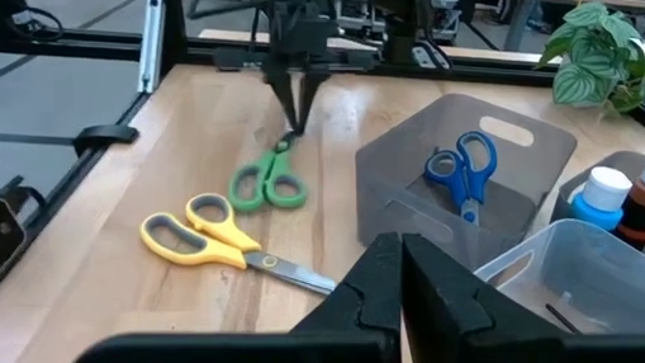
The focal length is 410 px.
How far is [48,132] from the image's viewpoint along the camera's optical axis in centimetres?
209.7

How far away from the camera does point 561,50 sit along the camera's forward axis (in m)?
0.575

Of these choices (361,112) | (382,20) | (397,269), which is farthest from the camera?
(382,20)

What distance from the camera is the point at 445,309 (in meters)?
0.064

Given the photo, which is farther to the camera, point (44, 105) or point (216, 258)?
point (44, 105)

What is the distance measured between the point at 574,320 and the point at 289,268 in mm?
222

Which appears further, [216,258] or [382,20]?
[382,20]

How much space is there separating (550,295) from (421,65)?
453mm

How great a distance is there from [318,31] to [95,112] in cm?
221.9

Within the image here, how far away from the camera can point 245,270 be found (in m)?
0.327

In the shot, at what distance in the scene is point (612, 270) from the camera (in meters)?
0.266

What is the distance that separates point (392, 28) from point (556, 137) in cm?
36.6

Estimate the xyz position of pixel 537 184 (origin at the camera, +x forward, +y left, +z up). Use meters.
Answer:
(0.399, -0.220, -0.003)

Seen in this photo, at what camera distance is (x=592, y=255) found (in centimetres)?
27.5

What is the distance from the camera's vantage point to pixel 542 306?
1.002ft

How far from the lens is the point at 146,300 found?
0.303m

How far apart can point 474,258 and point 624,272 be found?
3.96 inches

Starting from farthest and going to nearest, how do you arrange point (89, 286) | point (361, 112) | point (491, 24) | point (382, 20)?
point (491, 24) > point (382, 20) > point (361, 112) > point (89, 286)

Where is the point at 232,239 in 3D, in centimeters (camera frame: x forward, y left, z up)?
(34.3, 7.3, -4.8)

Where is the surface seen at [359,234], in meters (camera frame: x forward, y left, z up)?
(0.358, -0.033, -0.046)

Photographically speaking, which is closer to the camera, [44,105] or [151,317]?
[151,317]

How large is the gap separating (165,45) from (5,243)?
400mm

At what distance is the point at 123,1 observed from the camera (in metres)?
3.472
